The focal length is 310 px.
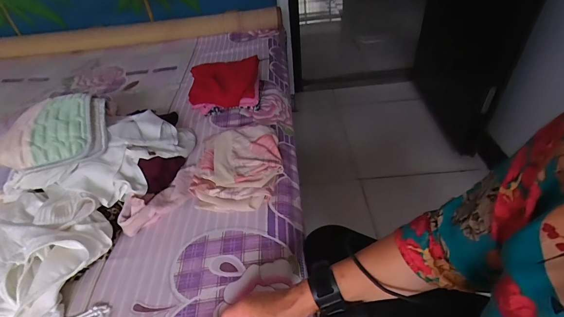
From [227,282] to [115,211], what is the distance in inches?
11.10

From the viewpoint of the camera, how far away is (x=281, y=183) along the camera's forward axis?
2.305 feet

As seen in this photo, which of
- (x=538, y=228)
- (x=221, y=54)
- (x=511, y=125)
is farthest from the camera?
(x=511, y=125)

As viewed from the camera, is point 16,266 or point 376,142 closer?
point 16,266

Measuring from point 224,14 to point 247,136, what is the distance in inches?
26.71

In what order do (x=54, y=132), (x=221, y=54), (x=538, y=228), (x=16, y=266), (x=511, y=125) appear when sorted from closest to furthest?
(x=538, y=228) < (x=16, y=266) < (x=54, y=132) < (x=221, y=54) < (x=511, y=125)

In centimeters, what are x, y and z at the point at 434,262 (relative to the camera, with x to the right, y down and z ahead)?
(18.2, 12.4, 36.6)

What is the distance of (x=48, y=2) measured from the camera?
1.21 m

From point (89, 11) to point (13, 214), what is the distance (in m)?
1.00

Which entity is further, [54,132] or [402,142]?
[402,142]

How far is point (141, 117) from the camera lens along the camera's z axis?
74.5cm

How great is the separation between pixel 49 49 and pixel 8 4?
20.4cm

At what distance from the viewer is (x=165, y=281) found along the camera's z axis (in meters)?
0.55

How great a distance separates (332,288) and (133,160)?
0.49 metres

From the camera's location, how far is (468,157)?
145.0 cm

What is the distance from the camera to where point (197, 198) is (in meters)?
0.66

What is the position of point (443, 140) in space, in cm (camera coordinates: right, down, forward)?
(76.3, -8.4, 145.3)

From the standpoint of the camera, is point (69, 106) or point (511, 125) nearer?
point (69, 106)

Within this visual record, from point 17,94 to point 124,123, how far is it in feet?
2.44

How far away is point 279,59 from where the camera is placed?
1.13 m

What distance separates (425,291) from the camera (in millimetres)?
397

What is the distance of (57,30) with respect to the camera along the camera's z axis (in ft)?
4.43

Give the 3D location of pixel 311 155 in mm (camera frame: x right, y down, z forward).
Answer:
(154, -14, 1603)
